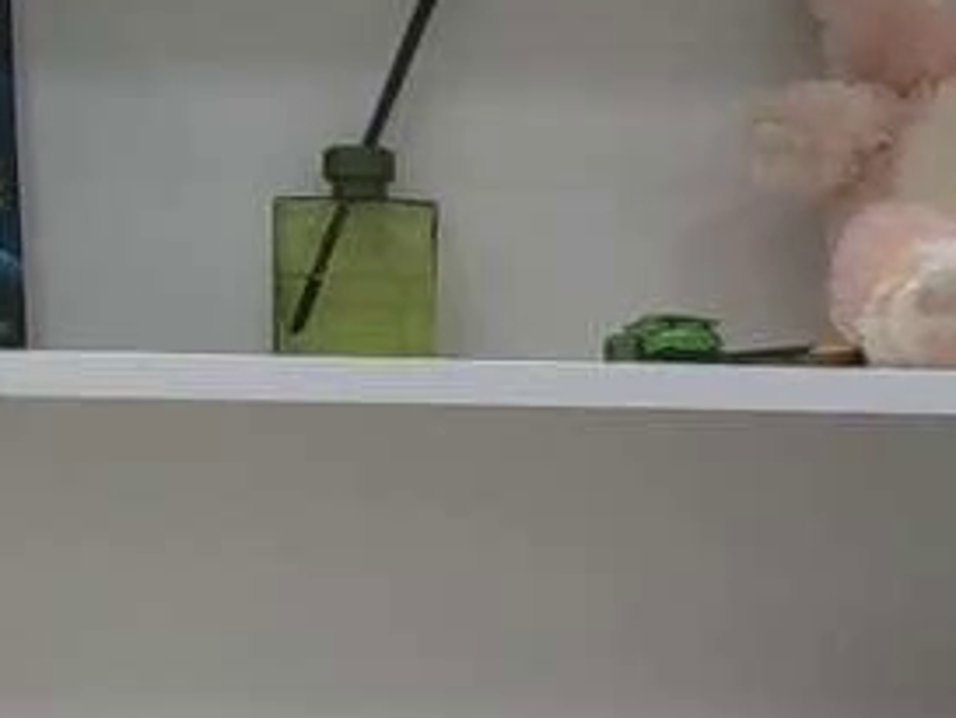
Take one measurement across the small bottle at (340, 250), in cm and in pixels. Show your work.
True size ≈ 8.6 cm
Edges: (274, 250), (435, 250)
Apparent size = 435 - 274 = 161 px
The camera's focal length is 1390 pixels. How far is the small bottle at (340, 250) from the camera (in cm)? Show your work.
Distance = focal length × true size / apparent size = 1390 × 8.6 / 161 = 74.2 cm
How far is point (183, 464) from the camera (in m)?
0.787
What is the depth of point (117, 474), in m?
0.786
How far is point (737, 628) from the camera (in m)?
0.809
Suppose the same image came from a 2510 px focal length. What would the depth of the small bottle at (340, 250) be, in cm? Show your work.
Distance = focal length × true size / apparent size = 2510 × 8.6 / 161 = 134.1 cm
